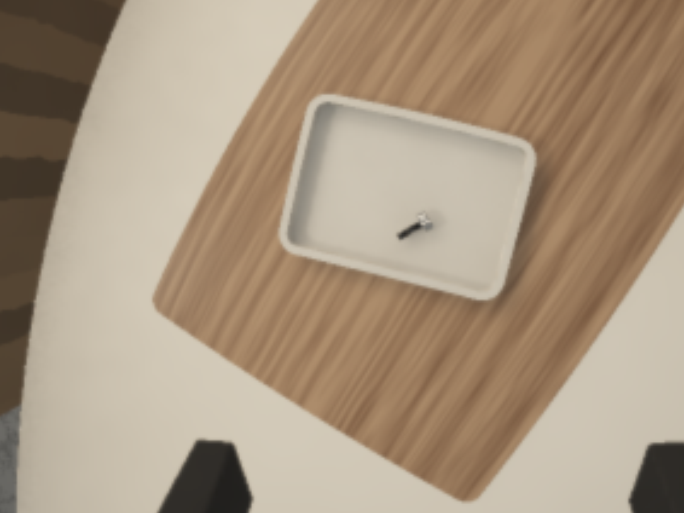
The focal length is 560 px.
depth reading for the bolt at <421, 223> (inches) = 15.4
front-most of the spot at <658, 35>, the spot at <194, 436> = spot at <658, 35>
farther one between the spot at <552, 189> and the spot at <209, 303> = spot at <209, 303>
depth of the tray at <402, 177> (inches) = 15.9
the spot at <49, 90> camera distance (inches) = 26.1
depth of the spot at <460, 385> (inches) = 16.3
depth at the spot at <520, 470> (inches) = 16.3
